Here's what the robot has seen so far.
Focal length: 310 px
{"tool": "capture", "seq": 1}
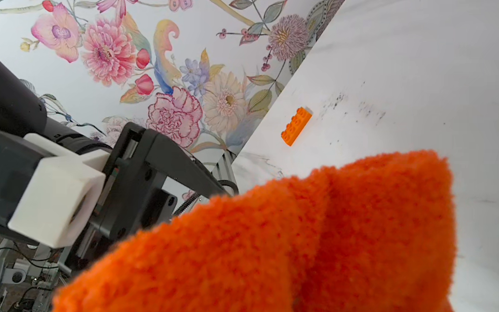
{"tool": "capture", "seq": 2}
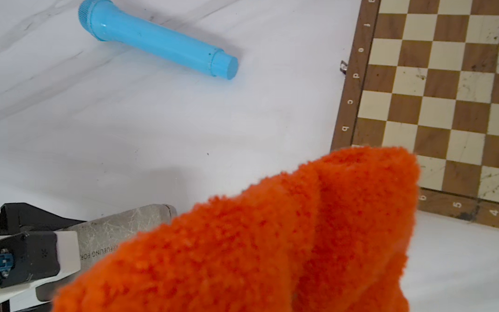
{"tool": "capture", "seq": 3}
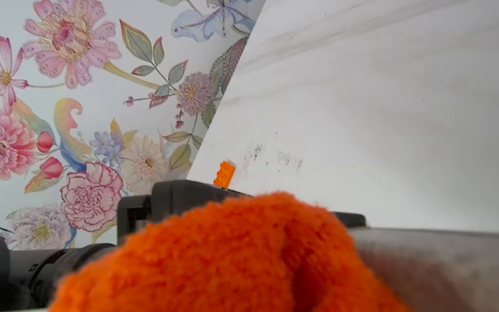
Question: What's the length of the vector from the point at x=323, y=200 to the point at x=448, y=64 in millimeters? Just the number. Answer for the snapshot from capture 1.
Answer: 390

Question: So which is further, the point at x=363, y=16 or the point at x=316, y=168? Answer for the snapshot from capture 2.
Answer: point at x=363, y=16

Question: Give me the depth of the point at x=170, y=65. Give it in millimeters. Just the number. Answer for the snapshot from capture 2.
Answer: 400

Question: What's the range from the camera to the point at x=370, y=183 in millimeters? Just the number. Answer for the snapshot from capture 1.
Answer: 79

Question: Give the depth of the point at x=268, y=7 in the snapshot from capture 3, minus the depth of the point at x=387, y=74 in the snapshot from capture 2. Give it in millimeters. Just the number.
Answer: 319

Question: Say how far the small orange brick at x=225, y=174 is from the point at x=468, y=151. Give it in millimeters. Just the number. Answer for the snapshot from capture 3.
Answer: 376

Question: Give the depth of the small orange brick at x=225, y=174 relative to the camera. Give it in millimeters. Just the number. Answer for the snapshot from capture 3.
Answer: 582

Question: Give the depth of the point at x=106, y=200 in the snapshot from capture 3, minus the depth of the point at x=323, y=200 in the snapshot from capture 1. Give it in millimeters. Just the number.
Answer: 615

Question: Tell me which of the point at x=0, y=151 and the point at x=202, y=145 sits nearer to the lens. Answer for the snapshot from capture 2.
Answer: point at x=202, y=145

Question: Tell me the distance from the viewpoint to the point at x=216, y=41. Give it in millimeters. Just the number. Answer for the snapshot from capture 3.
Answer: 698

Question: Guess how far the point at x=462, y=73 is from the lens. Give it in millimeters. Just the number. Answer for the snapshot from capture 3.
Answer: 334

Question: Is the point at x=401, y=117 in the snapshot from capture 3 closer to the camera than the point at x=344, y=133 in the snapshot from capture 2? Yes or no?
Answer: No

